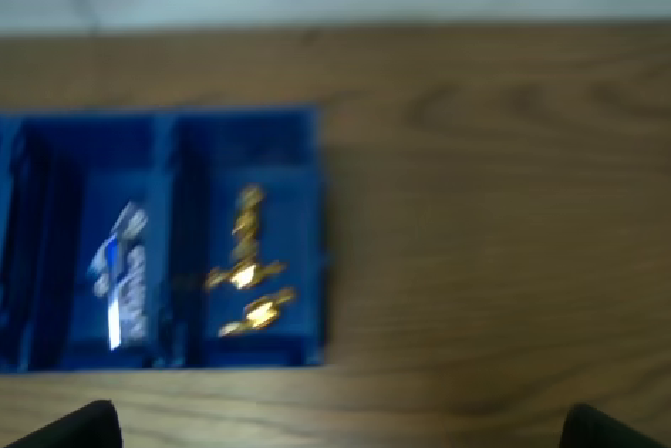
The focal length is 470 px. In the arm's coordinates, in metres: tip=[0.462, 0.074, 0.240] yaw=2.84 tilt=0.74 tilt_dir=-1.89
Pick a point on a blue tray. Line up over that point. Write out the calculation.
Blue tray: pixel (29, 178)
Spot straight below the gripper: (341, 383)
Gap right in the image ≈ -0.210 m
Gap up in the image ≈ 0.127 m
Image right, in the arm's axes = (cos(yaw), sin(yaw)) = (cos(2.84), sin(2.84)) = (-0.955, 0.297)
Image up, in the arm's axes = (-sin(yaw), cos(yaw)) = (-0.297, -0.955)
Move = gap right * image right + gap up * image up = -0.210 * (-0.955, 0.297) + 0.127 * (-0.297, -0.955) = (0.163, -0.184) m
Goal = tip + move = (0.462, 0.074) + (0.163, -0.184) = (0.625, -0.110) m
Distance to move = sqrt(0.163^2 + (-0.184)^2) = 0.246 m
Lined up already (within 0.02 m)? 0.246 >= 0.02, so no
